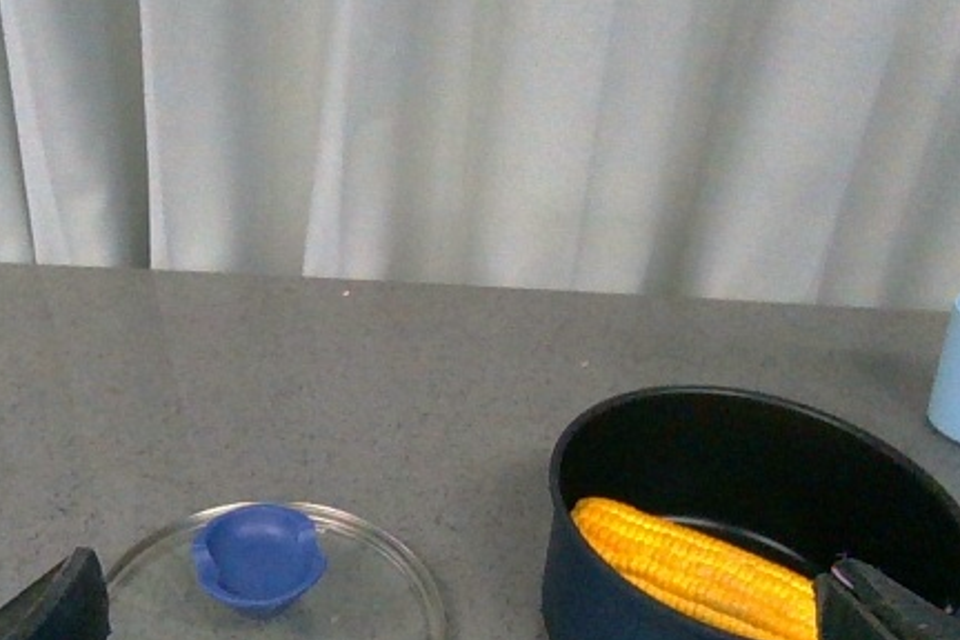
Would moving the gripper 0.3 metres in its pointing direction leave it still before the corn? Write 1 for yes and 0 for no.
0
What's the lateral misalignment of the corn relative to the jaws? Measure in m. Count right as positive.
0.137
